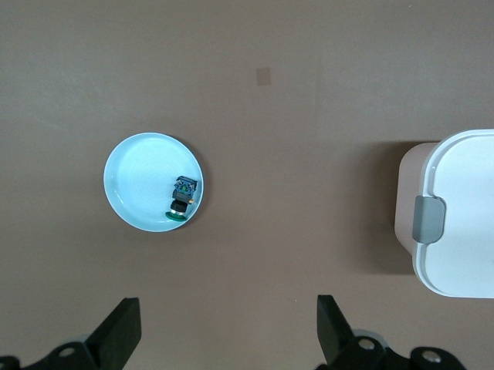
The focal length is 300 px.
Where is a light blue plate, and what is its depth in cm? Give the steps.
Position in the image: (143, 169)
Endpoints: (117, 146), (189, 218)
Size in pixels = sqrt((189 - 117)^2 + (218 - 146)^2) = 102 px
True size ≈ 18.5 cm
Distance from the camera = focal length * true size / size in pixels = 300 * 18.5 / 102 = 54.4 cm
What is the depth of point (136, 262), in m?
0.596
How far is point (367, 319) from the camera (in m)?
0.596
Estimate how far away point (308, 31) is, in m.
0.501
